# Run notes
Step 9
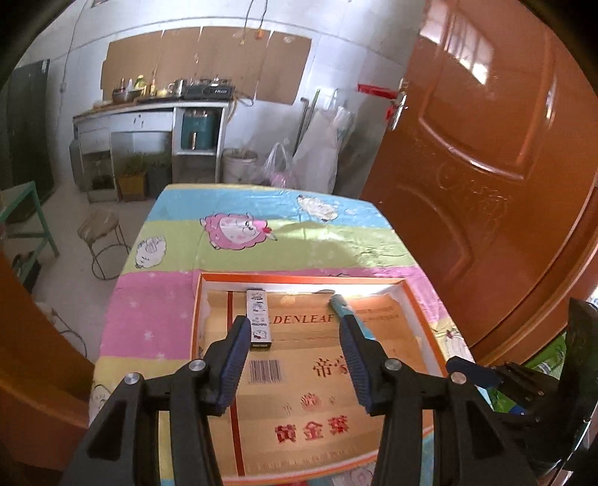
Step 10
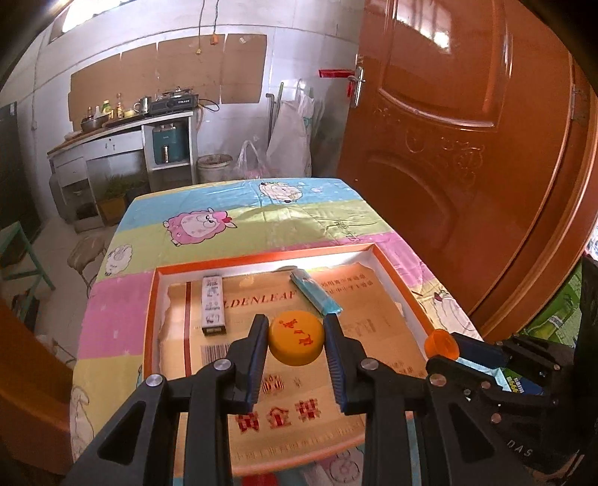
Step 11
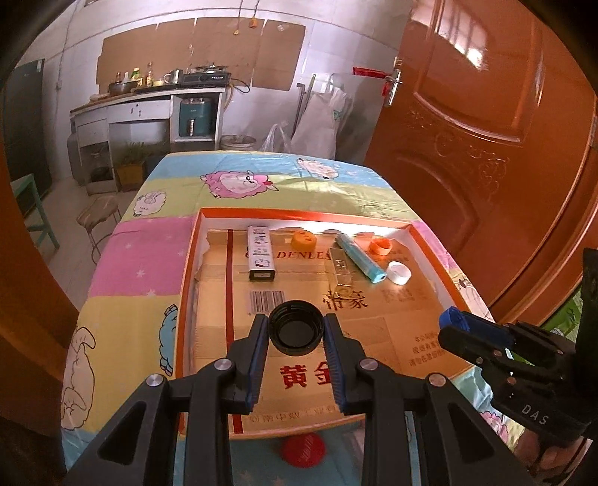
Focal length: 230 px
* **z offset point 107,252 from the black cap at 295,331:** 8.0 cm
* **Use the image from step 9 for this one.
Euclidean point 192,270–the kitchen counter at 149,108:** 137.6 cm
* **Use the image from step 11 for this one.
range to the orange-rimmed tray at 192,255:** 19.9 cm
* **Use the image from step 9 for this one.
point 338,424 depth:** 18.9 cm
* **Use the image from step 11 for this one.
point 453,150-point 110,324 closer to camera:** Point 110,324
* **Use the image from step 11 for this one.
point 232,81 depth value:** 133.3 cm
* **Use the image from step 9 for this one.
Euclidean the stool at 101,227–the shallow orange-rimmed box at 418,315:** 122.6 cm
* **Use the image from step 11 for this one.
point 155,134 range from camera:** 132.6 cm
